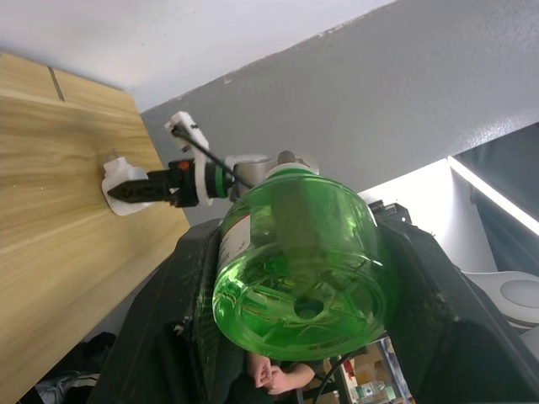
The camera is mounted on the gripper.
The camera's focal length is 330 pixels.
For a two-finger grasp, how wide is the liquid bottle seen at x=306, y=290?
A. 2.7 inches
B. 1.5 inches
B. 1.5 inches
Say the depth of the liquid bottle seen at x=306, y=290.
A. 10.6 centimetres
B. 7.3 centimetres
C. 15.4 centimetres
B. 7.3 centimetres
